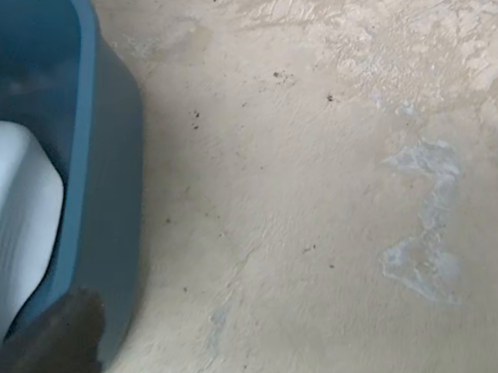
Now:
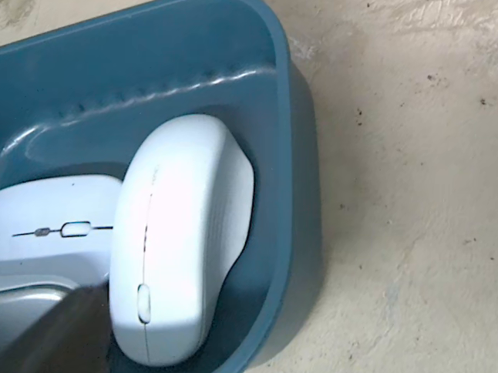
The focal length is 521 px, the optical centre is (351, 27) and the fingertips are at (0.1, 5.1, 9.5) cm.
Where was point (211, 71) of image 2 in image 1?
[22, 70]
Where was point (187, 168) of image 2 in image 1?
out of view
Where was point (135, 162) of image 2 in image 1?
out of view
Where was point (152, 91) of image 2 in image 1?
out of view
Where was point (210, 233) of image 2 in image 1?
out of view
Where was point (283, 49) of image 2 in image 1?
[91, 34]
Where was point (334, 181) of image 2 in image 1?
[161, 192]
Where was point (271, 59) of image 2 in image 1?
[78, 47]
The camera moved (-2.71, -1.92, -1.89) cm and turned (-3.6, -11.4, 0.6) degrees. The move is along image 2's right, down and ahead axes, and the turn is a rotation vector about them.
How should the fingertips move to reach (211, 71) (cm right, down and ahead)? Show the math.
Same point in image 1: (22, 70)
Lens distortion: small
With the camera's turn undone = (22, 70) rotated by (3.6, 11.4, -0.6) degrees = (153, 37)
Shift in x = 153 - 211 = -58 px
Pixels from centre = 153 - 351 = -198 px
Depth = (focal length × move right - pixels from centre × move ahead) / shift = (521 × (-2.71) - (-198) × (-1.89)) / (-58) = (-1411.91 - 374.22) / (-58) = -1786.13 / (-58) = 30.8 cm
Right of the camera ≈ -8.2 cm
Down from the camera ≈ 2.4 cm
Offset = (right, down, depth) - fingertips = (-8.2, 2.4, 30.8) - (0.1, 5.1, 9.5) = (-8.3, -2.7, 21.3) cm
Would the fingertips close on that exact spot? no
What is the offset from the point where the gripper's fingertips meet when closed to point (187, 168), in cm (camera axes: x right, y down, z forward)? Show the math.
Same point in image 1: out of view, so can't triangulate
Estimated depth ≈ 25.6 cm
Right of the camera ≈ -8.0 cm
Down from the camera ≈ 6.4 cm
Offset = (right, down, depth) - fingertips = (-8.0, 6.4, 25.6) - (0.1, 5.1, 9.5) = (-8.1, 1.3, 16.1) cm
Would the fingertips close on that exact spot? no
